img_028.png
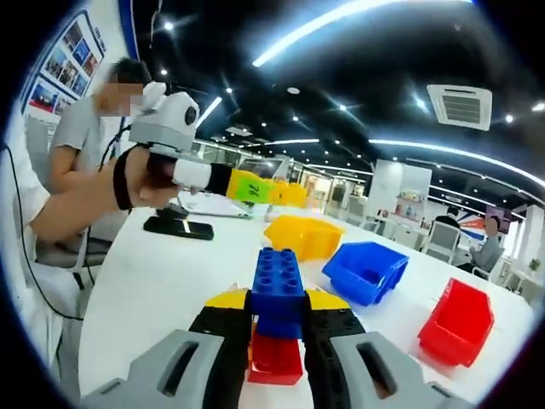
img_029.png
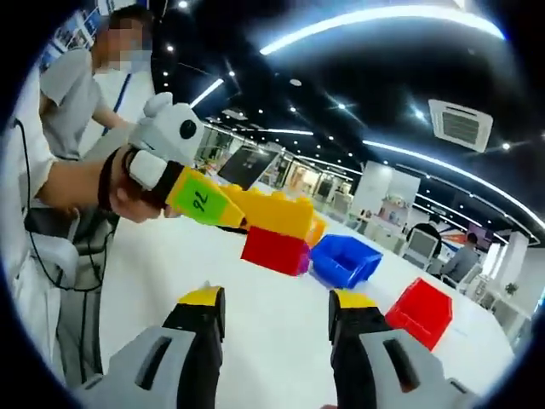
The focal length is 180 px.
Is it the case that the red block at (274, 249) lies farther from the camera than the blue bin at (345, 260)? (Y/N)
N

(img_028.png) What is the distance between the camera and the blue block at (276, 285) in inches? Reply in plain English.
The z-distance from the camera to the blue block at (276, 285) is 4.1 inches.

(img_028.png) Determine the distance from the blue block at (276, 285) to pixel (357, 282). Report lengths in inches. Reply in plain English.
The real-world distance between the blue block at (276, 285) and pixel (357, 282) is approximately 8.2 inches.

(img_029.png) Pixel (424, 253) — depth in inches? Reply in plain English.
Measured from the camera, pixel (424, 253) is 69.8 inches away.

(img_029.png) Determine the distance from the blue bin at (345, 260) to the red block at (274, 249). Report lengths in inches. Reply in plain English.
The blue bin at (345, 260) and the red block at (274, 249) are 16.1 inches apart.

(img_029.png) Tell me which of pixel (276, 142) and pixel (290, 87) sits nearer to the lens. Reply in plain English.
The nearer to the camera, of pixel (276, 142) and pixel (290, 87), is pixel (290, 87).

